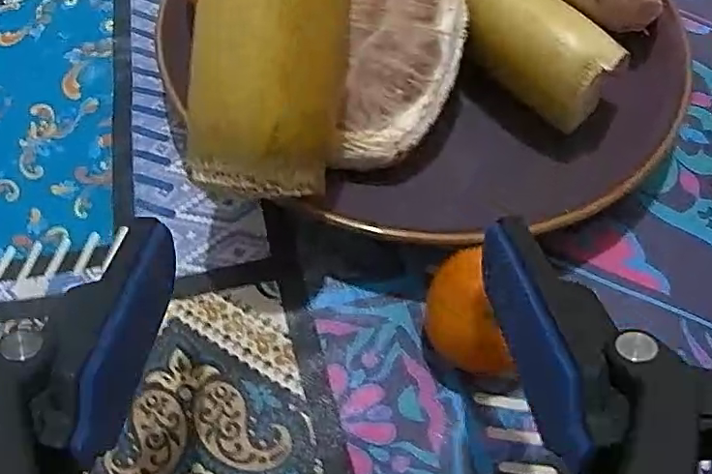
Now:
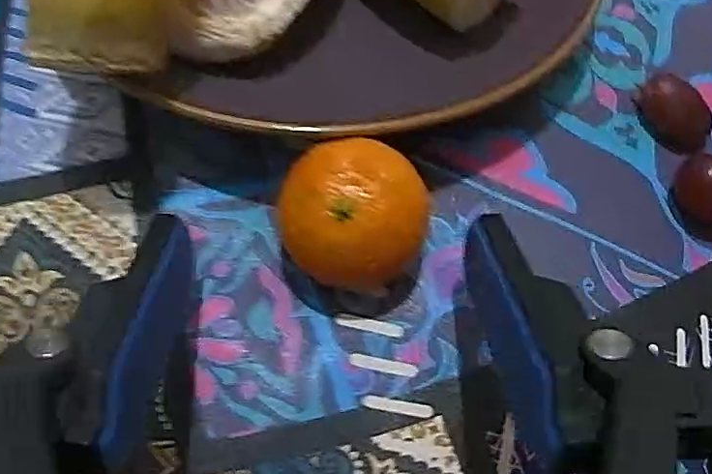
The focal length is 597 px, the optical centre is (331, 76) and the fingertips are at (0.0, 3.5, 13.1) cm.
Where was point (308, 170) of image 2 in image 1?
[451, 275]
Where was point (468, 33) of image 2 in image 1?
[574, 134]
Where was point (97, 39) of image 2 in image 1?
[274, 168]
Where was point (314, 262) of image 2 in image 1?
[464, 354]
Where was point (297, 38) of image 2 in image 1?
[428, 146]
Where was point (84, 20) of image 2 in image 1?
[261, 152]
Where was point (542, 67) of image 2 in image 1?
[644, 168]
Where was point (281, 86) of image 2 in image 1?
[415, 191]
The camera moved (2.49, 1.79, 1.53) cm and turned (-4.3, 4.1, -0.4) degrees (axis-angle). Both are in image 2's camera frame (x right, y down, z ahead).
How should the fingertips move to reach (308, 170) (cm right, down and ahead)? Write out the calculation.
In image 1: (451, 275)
Lens distortion: too large to triangulate
Estimated depth ≈ 12.3 cm
Right of the camera = (x - centre x) * depth / focal length = (308 - 331) * 12.3 / 597 = -0.5 cm
Down from the camera = (y - centre y) * depth / focal length = (170 - 76) * 12.3 / 597 = 1.9 cm
From the fingertips = (right, down, depth) - fingertips = (-0.5, 1.9, 12.3) - (0.0, 3.5, 13.1) = (-0.5, -1.6, -0.8) cm
Would closing now pinch that exact spot? maybe
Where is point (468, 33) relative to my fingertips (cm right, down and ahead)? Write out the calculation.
In image 1: (574, 134)
Lens distortion: too large to triangulate
Estimated depth ≈ 17.0 cm
Right of the camera = (x - centre x) * depth / focal length = (468 - 331) * 17.0 / 597 = 3.9 cm
Down from the camera = (y - centre y) * depth / focal length = (33 - 76) * 17.0 / 597 = -1.2 cm
From the fingertips = (right, down, depth) - fingertips = (3.9, -1.2, 17.0) - (0.0, 3.5, 13.1) = (3.9, -4.7, 3.9) cm
Would closing now pinch that exact spot? no
